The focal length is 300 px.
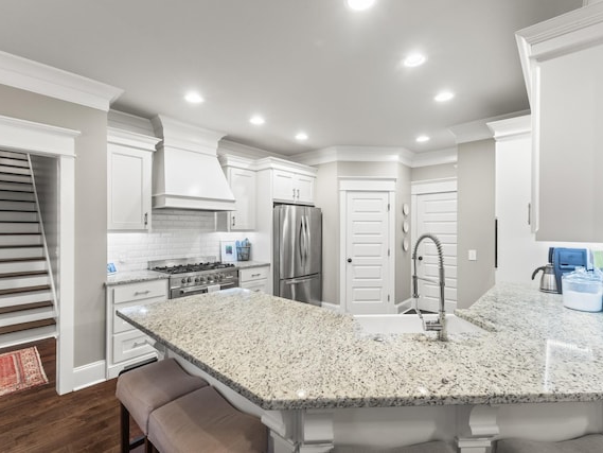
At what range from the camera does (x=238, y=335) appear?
127 cm

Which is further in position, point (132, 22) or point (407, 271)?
point (407, 271)

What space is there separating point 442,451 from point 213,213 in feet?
12.3

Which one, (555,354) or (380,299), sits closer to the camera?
(555,354)

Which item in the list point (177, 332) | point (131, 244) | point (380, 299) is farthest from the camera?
point (380, 299)

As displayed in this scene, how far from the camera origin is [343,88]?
2.60 metres

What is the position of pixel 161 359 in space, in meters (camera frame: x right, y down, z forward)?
(-0.87, 0.82, 1.83)

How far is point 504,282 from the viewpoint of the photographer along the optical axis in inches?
103

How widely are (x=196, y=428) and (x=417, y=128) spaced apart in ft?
12.2

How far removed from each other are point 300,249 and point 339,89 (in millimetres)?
2369

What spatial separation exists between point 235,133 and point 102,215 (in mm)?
1855

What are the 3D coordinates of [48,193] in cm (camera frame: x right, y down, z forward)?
(-278, -36, 324)

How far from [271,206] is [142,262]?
1767 mm

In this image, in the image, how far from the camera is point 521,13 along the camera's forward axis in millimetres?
1674

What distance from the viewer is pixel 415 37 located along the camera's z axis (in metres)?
1.89

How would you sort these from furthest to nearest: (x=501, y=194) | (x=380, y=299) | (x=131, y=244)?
(x=380, y=299) → (x=131, y=244) → (x=501, y=194)

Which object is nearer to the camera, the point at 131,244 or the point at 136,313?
the point at 136,313

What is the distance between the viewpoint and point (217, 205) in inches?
145

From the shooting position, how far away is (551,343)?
3.99ft

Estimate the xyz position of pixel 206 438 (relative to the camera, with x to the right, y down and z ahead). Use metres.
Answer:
(-0.35, 0.77, 1.07)

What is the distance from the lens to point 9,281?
3.76 meters

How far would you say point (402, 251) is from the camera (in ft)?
16.1

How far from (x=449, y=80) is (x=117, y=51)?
2.54 m
